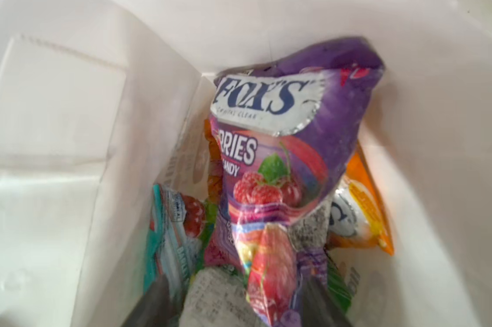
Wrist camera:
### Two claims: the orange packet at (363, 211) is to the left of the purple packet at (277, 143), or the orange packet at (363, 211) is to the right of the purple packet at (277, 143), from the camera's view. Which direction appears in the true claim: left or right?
right

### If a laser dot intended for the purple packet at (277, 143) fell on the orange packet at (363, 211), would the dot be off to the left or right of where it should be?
right

